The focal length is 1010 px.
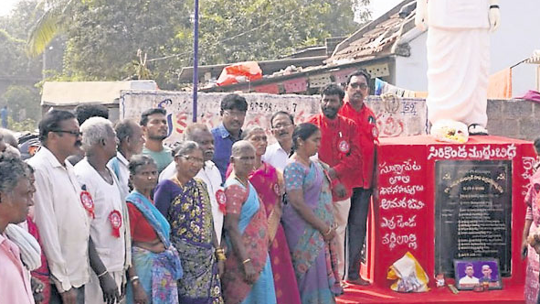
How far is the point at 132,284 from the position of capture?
6226mm

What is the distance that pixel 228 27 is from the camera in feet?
88.2

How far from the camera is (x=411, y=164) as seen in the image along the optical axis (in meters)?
8.98

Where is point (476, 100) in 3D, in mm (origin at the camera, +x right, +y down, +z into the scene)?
(1992, -500, 9625)

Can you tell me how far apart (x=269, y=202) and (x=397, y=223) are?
5.83 ft

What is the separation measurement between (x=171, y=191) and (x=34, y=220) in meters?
1.32

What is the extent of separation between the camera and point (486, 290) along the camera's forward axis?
8845 millimetres

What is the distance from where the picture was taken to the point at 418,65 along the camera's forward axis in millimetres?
20370

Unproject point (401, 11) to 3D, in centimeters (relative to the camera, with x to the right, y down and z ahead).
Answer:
(299, -320, 2286)

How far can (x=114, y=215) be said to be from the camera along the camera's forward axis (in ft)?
19.6

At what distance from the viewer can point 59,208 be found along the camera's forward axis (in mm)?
5622

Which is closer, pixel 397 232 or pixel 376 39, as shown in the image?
pixel 397 232

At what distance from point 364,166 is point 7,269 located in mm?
5195

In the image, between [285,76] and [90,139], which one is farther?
[285,76]

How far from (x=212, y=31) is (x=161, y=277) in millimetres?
20882

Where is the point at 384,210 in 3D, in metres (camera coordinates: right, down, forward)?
(1.02, 0.52, 8.99)

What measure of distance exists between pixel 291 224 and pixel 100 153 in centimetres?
233

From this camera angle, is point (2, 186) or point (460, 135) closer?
point (2, 186)

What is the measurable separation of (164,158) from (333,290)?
1729 millimetres

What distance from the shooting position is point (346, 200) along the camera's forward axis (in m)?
9.09

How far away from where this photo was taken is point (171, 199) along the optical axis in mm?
6739

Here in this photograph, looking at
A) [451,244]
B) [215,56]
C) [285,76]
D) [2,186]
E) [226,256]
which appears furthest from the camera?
[215,56]

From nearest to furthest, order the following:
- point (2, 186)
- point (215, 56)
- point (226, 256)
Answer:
point (2, 186)
point (226, 256)
point (215, 56)
